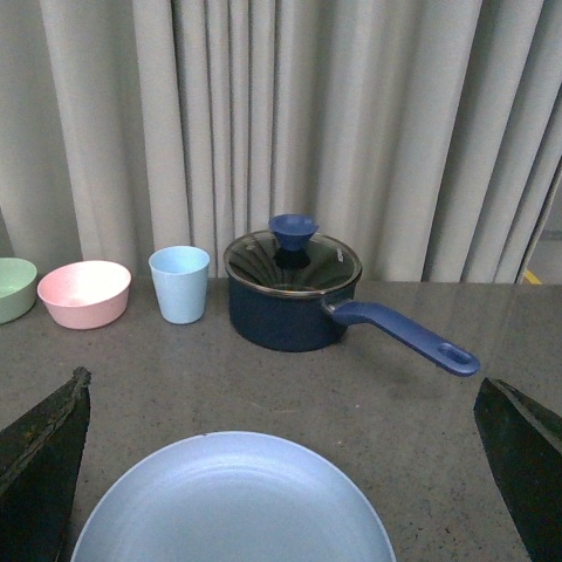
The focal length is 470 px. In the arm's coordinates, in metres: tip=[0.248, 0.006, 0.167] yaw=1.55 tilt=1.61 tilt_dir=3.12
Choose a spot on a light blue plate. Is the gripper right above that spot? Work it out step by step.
Light blue plate: at (234, 498)
Where the gripper would land: below the picture
Error right in the picture ≈ -0.021 m
Error up in the picture ≈ 0.177 m
Picture right, in the arm's axes = (cos(yaw), sin(yaw)) = (cos(1.55), sin(1.55)) = (0.021, 1.000)
Picture up, in the arm's axes = (-sin(yaw), cos(yaw)) = (-1.000, 0.021)
Move = error right · picture right + error up · picture up = -0.021 · (0.021, 1.000) + 0.177 · (-1.000, 0.021) = (-0.177, -0.017) m
Target = tip + move = (0.248, 0.006) + (-0.177, -0.017) = (0.071, -0.011) m
Distance to move = √((-0.177)² + (-0.017)²) = 0.178 m
Lined up (within 0.02 m)? 0.178 ≥ 0.02, so no
